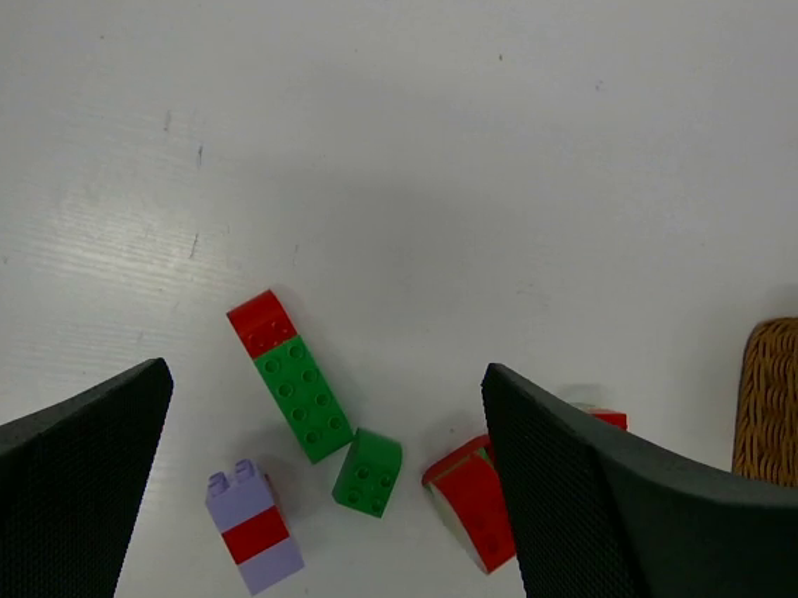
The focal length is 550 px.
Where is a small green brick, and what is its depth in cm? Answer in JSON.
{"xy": [370, 469], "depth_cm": 34.7}
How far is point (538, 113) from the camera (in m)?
0.40
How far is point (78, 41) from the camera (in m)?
0.34
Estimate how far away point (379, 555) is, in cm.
36.7
